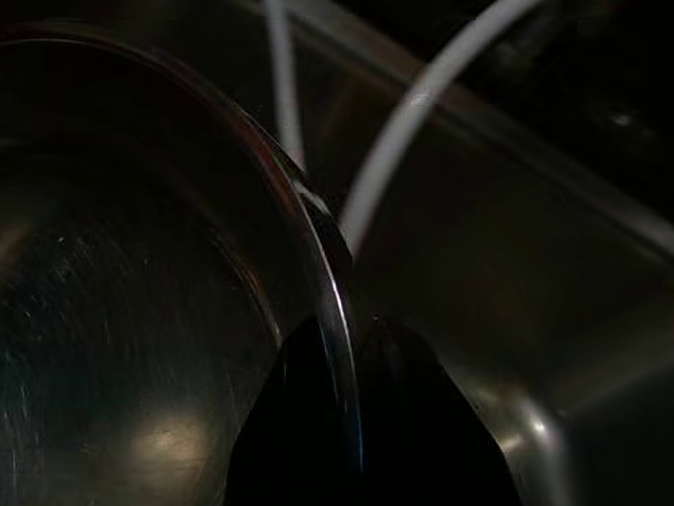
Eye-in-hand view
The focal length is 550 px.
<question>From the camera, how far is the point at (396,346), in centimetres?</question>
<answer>8.3 centimetres</answer>
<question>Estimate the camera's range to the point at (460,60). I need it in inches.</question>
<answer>9.0 inches</answer>
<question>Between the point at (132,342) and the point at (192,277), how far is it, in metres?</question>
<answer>0.022 metres</answer>
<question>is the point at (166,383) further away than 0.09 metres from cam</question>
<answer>Yes</answer>
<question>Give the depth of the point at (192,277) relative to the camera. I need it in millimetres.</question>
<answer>122 millimetres</answer>
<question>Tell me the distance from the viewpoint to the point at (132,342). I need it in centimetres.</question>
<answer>12.5 centimetres</answer>
